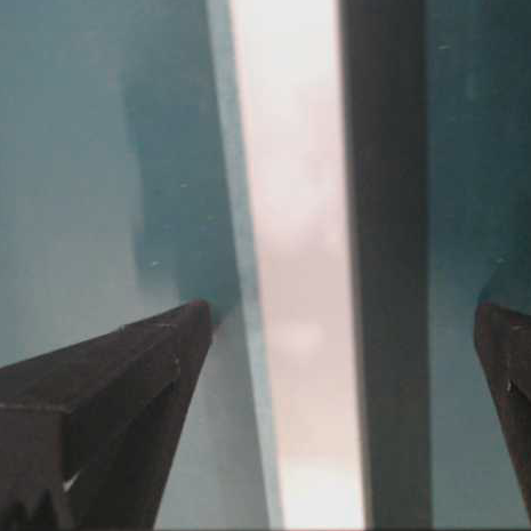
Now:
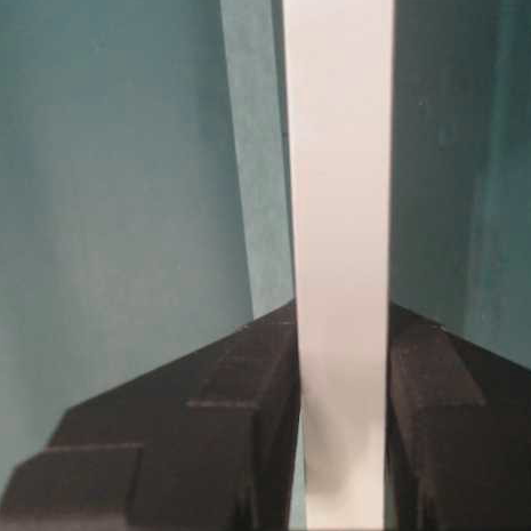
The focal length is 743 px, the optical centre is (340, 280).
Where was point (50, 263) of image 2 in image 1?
[1, 262]
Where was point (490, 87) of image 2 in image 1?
[525, 19]
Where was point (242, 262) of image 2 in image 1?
[230, 254]
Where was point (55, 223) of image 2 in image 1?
[5, 211]
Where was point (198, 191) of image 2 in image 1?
[174, 165]
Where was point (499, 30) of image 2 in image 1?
out of view
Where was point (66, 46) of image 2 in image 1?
out of view
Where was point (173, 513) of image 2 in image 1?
on the gripper
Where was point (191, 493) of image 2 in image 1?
on the gripper
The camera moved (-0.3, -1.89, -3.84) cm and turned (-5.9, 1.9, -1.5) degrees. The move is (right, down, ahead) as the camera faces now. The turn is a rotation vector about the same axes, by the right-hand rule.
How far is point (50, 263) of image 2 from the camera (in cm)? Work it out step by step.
In image 1: (1, 262)
Lens distortion: small
With the camera's turn undone = (1, 262) rotated by (5.9, -1.9, 1.5) degrees = (-31, 175)
Parallax in y = 175 - 263 = -88 px
Pixels from centre = 175 - 280 = -105 px
Depth = (focal length × move down - pixels from centre × move ahead) / parallax = (743 × (-1.89) - (-105) × (-3.84)) / (-88) = (-1404.27 - 403.2) / (-88) = -1807.47 / (-88) = 20.5 cm
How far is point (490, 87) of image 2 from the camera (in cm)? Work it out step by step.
In image 1: (525, 19)
Lens distortion: small
With the camera's turn undone = (525, 19) rotated by (5.9, -1.9, 1.5) degrees = (514, -63)
Parallax in y = -63 - 87 = -150 px
Pixels from centre = -63 - 280 = -343 px
Depth = (focal length × move down - pixels from centre × move ahead) / parallax = (743 × (-1.89) - (-343) × (-3.84)) / (-150) = (-1404.27 - 1317.12) / (-150) = -2721.39 / (-150) = 18.1 cm
